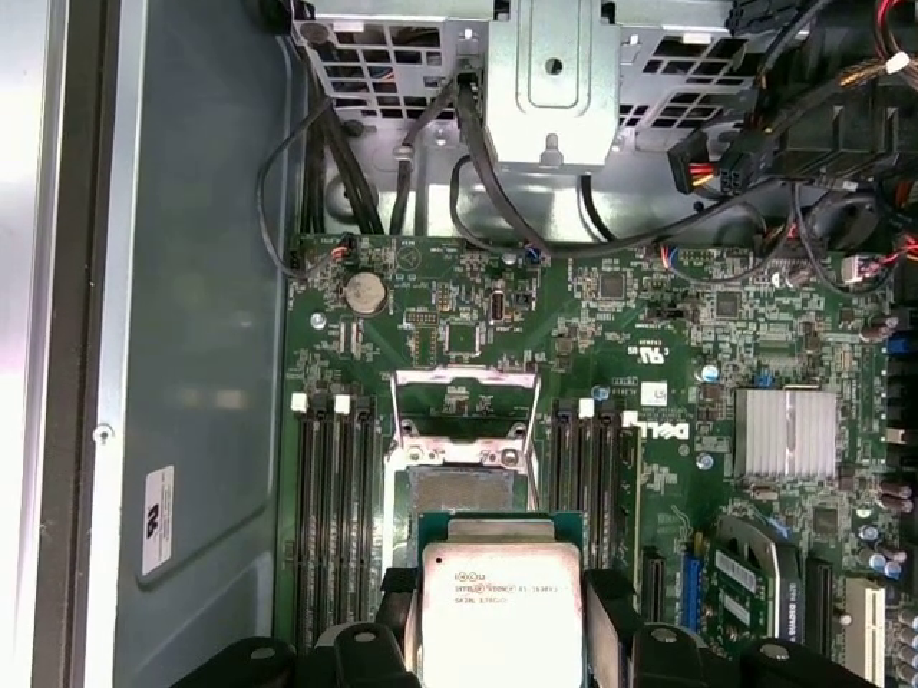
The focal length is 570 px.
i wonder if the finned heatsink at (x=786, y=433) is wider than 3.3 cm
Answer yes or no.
Yes
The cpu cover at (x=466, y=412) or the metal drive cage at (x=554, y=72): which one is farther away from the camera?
The cpu cover
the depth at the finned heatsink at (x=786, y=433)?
26.9 cm
